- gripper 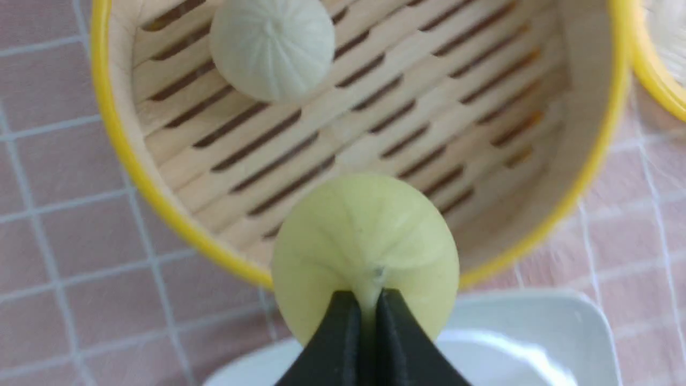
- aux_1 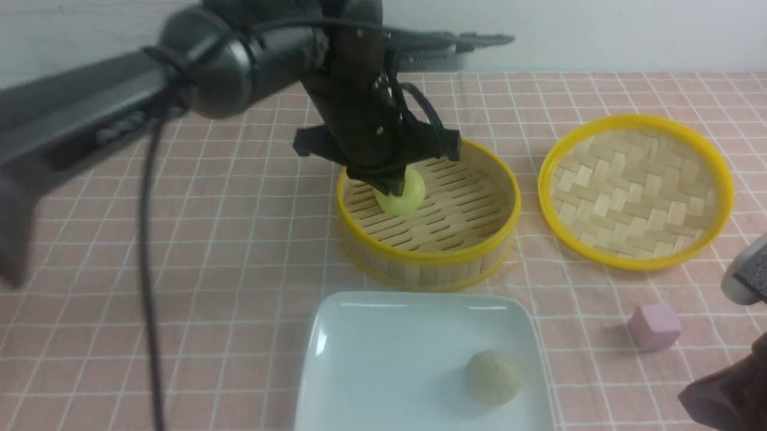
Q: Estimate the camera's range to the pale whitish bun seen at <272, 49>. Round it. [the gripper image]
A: 21 centimetres
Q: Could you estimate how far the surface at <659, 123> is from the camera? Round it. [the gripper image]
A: 29 centimetres
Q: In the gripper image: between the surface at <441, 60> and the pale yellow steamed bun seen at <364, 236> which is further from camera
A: The surface at <441, 60>
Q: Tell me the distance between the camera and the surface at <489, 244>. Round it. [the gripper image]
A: 23 centimetres
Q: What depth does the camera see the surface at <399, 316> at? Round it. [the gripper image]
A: 10 centimetres
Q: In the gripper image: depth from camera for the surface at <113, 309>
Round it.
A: 25 centimetres
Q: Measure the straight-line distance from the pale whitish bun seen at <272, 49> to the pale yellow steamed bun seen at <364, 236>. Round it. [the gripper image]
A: 12 centimetres
